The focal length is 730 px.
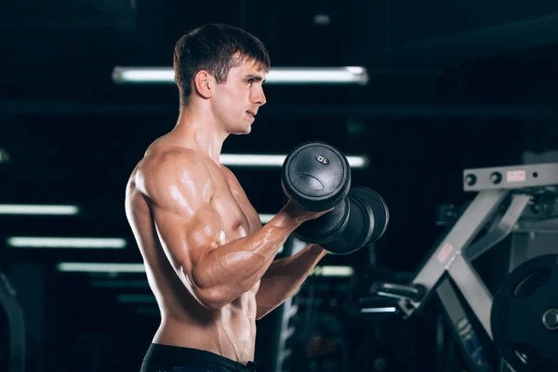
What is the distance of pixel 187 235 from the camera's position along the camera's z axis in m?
1.55

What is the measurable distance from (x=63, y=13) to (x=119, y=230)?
19.8 ft

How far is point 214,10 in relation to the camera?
17.5ft

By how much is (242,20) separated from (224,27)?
3.58 m

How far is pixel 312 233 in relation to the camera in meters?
1.74

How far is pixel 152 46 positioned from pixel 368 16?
155 cm

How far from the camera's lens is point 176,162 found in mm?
1641

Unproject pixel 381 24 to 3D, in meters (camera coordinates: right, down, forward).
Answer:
(0.71, -1.11, 5.04)

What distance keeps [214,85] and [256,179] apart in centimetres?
716

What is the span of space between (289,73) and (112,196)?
5004mm

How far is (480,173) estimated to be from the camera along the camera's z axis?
3.92 meters

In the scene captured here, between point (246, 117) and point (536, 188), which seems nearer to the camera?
point (246, 117)

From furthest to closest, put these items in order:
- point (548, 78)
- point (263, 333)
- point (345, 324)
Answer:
point (263, 333)
point (345, 324)
point (548, 78)

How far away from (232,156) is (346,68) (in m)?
3.01

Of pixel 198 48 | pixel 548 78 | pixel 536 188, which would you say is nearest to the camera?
pixel 198 48

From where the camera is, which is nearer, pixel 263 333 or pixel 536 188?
pixel 536 188

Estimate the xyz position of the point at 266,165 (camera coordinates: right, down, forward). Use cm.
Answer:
(-13, -22, 785)

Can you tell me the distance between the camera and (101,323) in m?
11.3

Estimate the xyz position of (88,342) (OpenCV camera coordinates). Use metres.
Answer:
(-2.28, 1.88, 8.80)

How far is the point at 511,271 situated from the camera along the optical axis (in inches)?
147

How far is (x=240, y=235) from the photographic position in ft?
5.75

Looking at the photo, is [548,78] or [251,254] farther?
[548,78]

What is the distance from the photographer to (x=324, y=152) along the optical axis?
65.4 inches
